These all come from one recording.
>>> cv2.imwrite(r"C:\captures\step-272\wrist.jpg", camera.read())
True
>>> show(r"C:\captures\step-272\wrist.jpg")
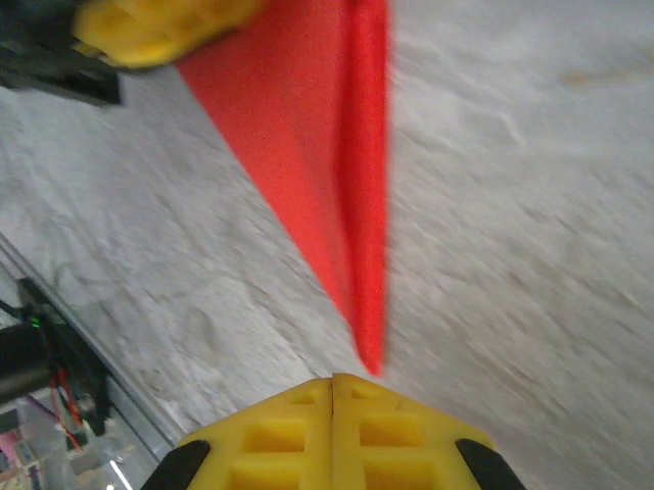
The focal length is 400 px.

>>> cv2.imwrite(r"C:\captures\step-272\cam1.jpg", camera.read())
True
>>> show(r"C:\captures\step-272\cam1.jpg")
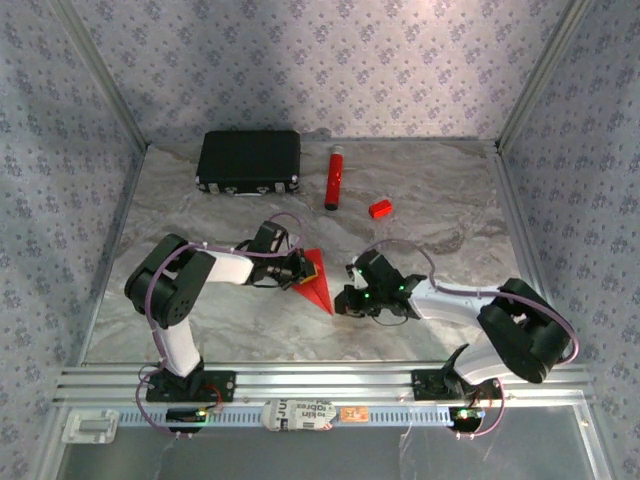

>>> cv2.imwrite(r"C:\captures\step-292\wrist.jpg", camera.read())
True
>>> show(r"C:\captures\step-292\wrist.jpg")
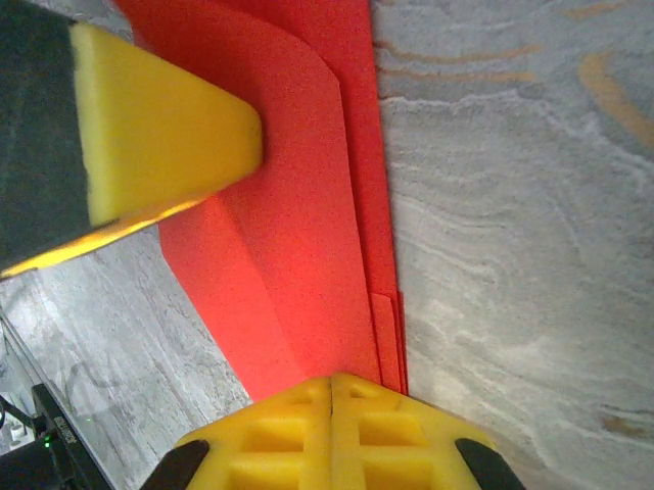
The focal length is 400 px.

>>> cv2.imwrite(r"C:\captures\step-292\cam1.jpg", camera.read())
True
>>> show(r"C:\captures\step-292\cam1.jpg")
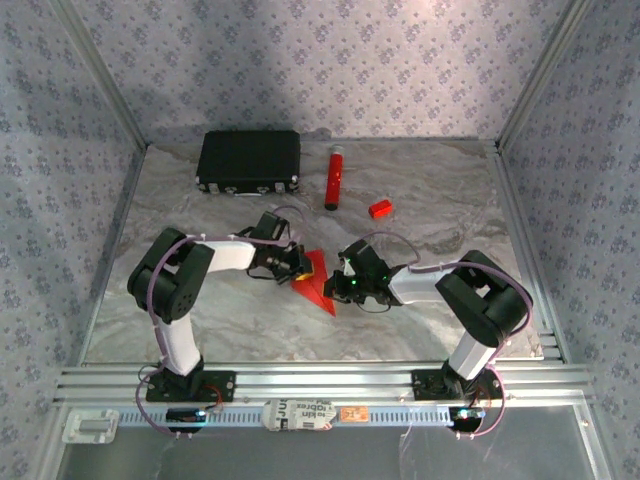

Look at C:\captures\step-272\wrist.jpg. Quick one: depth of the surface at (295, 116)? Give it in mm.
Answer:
118
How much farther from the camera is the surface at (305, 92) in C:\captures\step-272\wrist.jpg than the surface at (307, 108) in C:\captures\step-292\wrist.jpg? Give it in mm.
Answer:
32
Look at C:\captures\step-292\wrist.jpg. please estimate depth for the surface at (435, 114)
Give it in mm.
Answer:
66
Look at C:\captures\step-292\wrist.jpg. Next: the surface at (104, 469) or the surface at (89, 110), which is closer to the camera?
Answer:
surface at (89, 110)
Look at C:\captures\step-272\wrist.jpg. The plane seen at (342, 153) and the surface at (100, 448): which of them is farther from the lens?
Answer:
surface at (100, 448)
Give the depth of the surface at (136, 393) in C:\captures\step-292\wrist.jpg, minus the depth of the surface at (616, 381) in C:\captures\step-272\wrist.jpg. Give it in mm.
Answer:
125
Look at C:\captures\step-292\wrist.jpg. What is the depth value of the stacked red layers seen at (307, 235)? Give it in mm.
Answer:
89
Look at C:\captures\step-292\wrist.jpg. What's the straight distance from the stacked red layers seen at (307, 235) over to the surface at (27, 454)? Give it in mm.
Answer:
382
